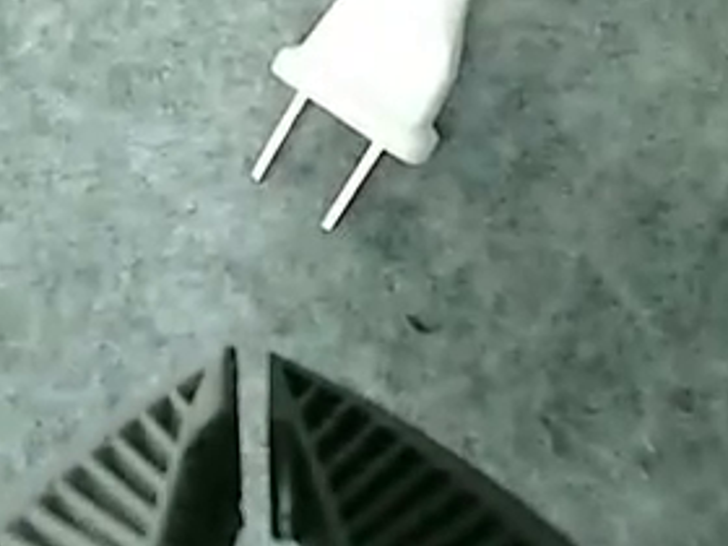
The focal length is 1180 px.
Is the gap between the camera and the surface at x=71, y=235 smaller than 9cm? (yes/no) No
Estimate depth: the loose plug at x=388, y=58. In centimetres, please. Use a full sentence. The picture puts the loose plug at x=388, y=58 at a depth of 13.3cm.
what is distance of the surface at x=66, y=435 to the camera
In centimetres, please. Use a full sentence. The z-distance from the camera to the surface at x=66, y=435 is 15.0cm.
I want to know how far the surface at x=19, y=453 is from the camera. In centimetres, please. Use a full sentence. The surface at x=19, y=453 has a depth from the camera of 15.1cm.
From the camera's point of view, which is nearer: the surface at x=549, y=81 or the surface at x=175, y=482? Use a full sentence. The surface at x=549, y=81 and the surface at x=175, y=482 differ in depth, and the closer of them is the surface at x=175, y=482.
